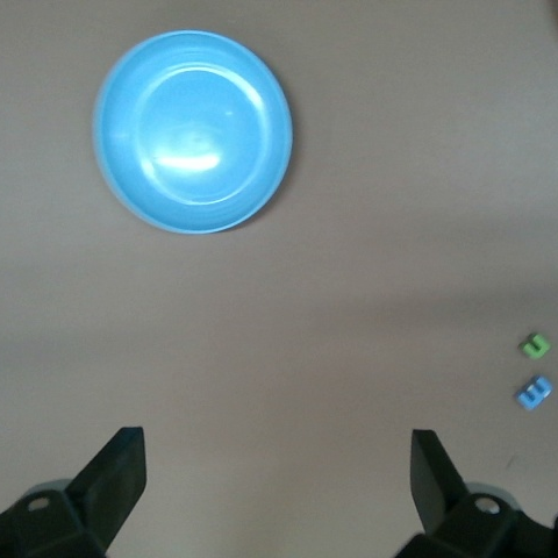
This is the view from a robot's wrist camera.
To pick up the blue plate seen at (192, 121), how wide is it across? No need to be exact. Spell it out.
one hundred ninety-nine millimetres
If I'm looking through this camera, how far away is the blue plate seen at (192, 121)? No need to be exact. Spell it out.
four hundred sixty-nine millimetres
